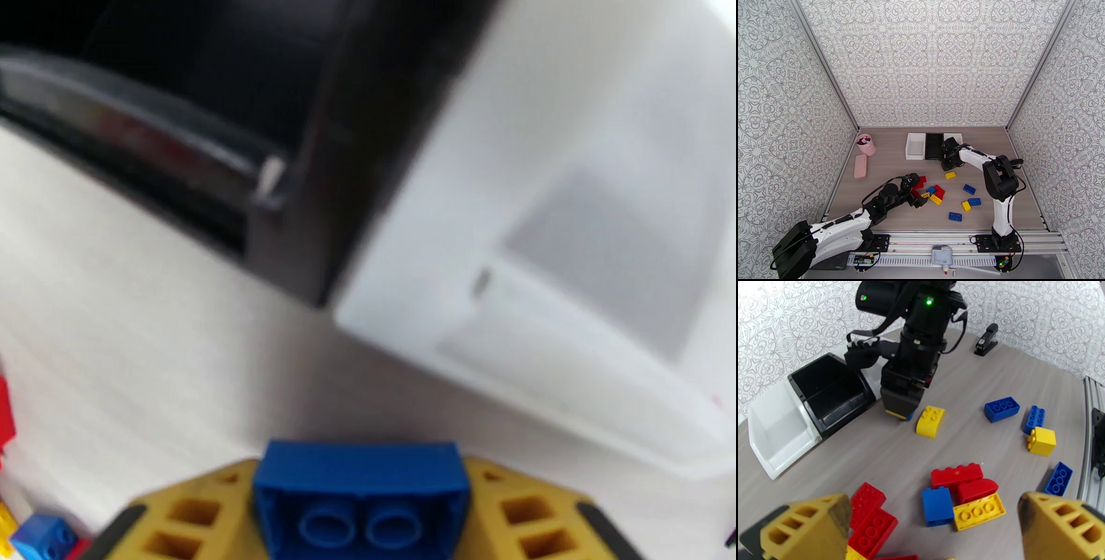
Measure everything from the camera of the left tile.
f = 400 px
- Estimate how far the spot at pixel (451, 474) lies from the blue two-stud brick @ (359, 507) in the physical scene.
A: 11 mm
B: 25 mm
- B: 25 mm
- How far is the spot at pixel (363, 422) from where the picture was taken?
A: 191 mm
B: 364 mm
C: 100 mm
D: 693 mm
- C: 100 mm
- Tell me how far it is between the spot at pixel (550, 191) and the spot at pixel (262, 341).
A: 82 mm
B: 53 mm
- A: 82 mm
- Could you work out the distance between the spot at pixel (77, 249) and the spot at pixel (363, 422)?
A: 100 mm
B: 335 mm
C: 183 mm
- A: 100 mm
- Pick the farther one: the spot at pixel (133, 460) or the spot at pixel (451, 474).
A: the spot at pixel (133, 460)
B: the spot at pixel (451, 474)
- A: the spot at pixel (133, 460)
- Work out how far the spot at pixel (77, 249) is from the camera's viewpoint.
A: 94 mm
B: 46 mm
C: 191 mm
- A: 94 mm
